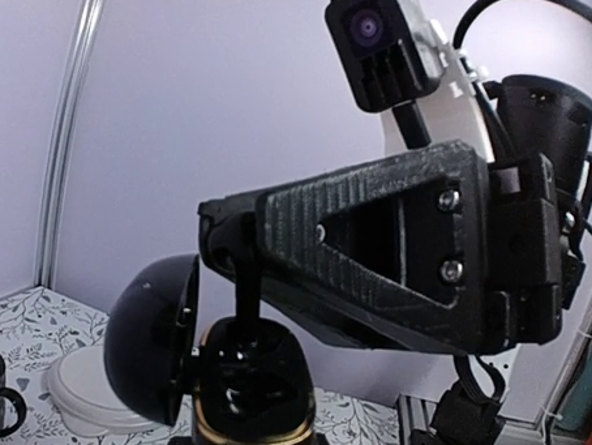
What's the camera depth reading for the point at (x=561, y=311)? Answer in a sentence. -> From the viewpoint of this photo, the point at (x=561, y=311) is 12.7 cm away.
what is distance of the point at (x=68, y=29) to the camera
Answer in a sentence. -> The photo places the point at (x=68, y=29) at a depth of 70.0 cm.
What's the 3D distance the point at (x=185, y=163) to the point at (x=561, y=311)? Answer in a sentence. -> The direct distance between the point at (x=185, y=163) and the point at (x=561, y=311) works out to 68.4 cm.
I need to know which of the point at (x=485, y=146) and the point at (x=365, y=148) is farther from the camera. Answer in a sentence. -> Of the point at (x=485, y=146) and the point at (x=365, y=148), the one with the larger depth is the point at (x=365, y=148).
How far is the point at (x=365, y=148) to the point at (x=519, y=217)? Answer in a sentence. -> The distance separating the point at (x=365, y=148) and the point at (x=519, y=217) is roughly 57.2 cm.
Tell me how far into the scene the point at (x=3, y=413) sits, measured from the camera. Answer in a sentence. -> Seen from the camera, the point at (x=3, y=413) lies at a depth of 36.8 cm.
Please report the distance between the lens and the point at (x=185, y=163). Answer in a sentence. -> The z-distance from the camera to the point at (x=185, y=163) is 74.0 cm.
